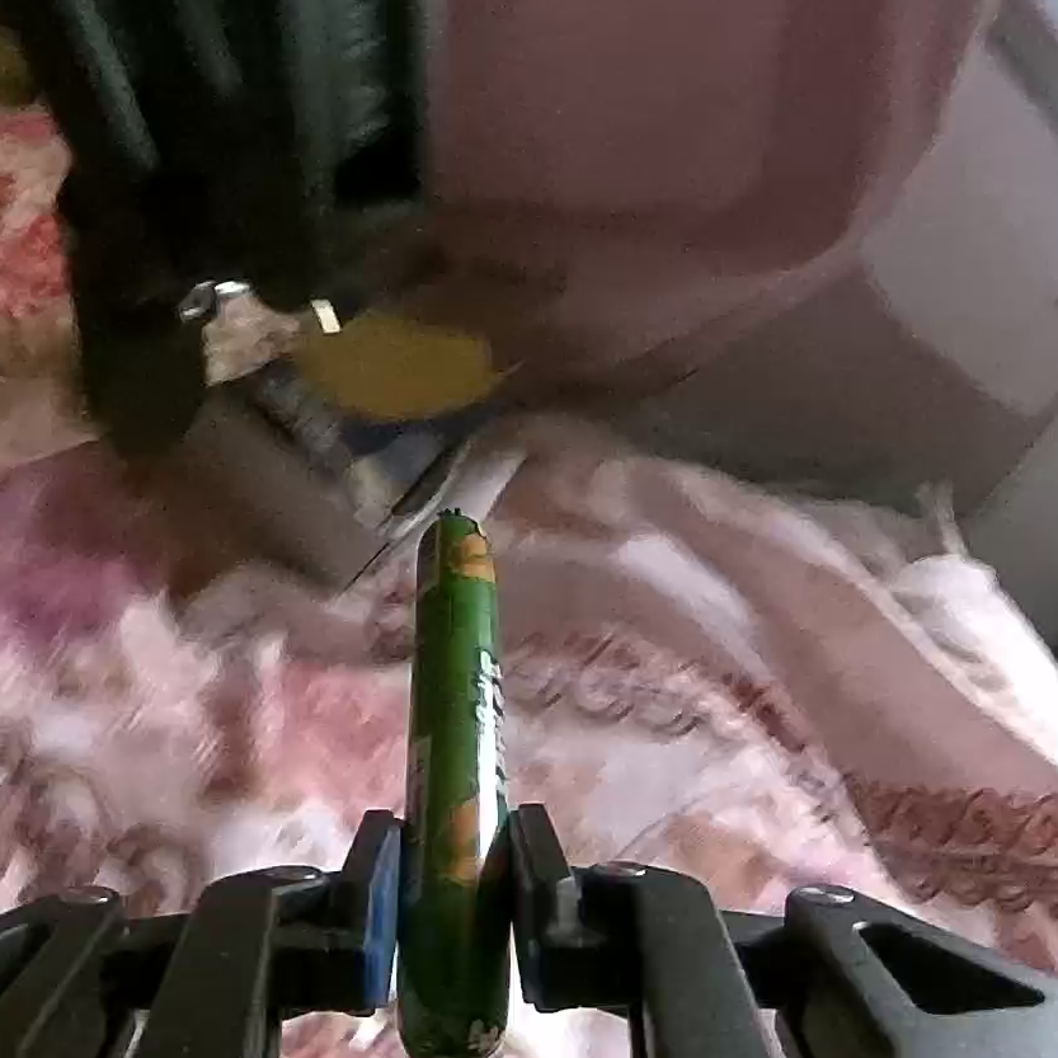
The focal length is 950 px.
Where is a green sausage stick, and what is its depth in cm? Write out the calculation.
Pixel: (455, 744)
Opposite edges: (406, 794), (506, 797)
Span in the image = sqrt((506 - 406)**2 + (797 - 794)**2) = 100 px
Real span ~ 1.4 cm
Distance from the camera = focal length * real span / span in the image = 950 * 1.4 / 100 = 13.3 cm
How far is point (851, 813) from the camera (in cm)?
34.9
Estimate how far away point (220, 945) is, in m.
0.08
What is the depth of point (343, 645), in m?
0.29
